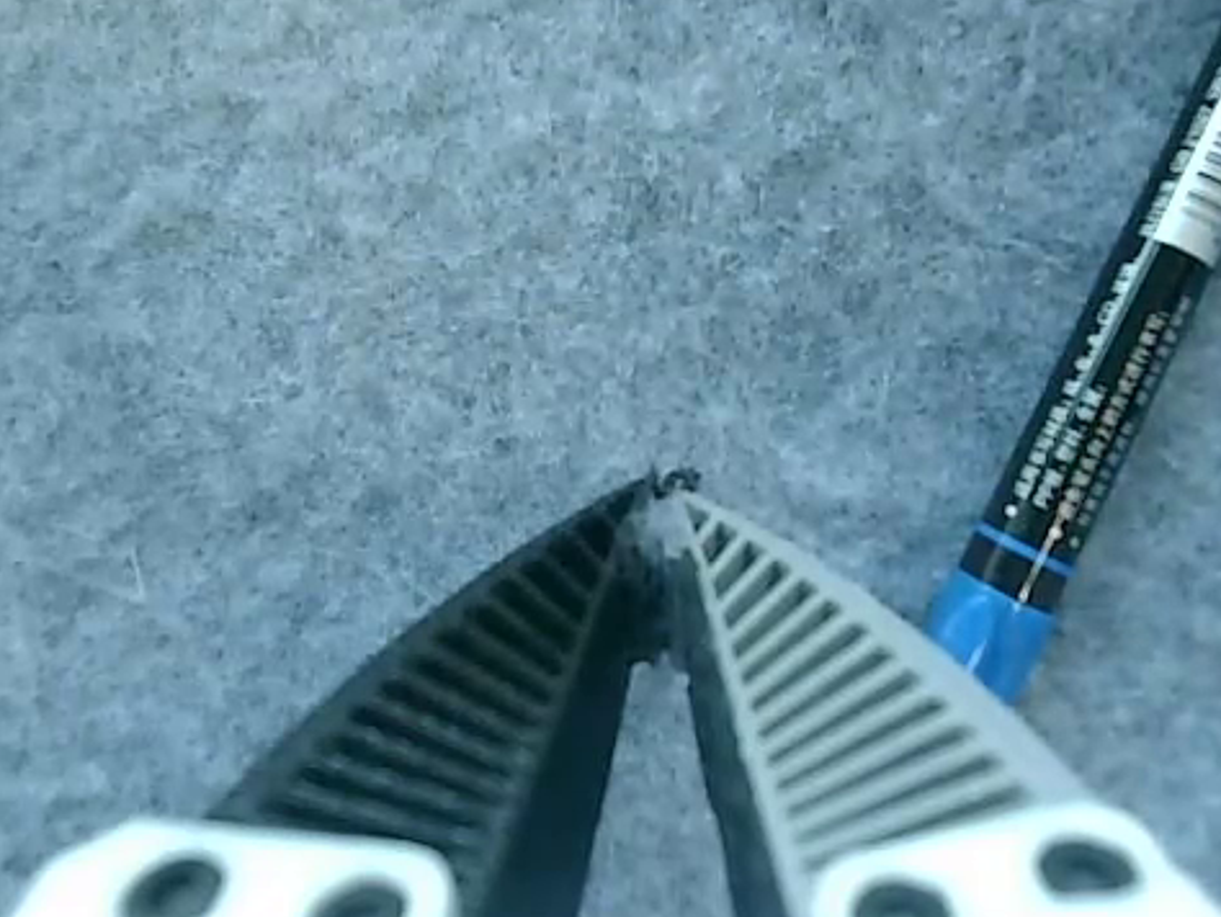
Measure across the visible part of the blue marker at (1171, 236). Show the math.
Actual size ≈ 1.0 cm
Edges: (1130, 216), (1216, 258)
Size in pixels = sqrt((1216 - 1130)^2 + (258 - 216)^2) = 96 px
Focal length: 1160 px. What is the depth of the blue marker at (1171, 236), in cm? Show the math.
Depth = focal length * actual size / size in pixels = 1160 * 1.0 / 96 = 12.1 cm
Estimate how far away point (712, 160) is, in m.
0.147
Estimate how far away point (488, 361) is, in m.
0.148
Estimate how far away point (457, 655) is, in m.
0.099
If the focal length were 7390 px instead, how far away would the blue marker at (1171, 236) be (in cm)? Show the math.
Depth = focal length * actual size / size in pixels = 7390 * 1.0 / 96 = 77.0 cm
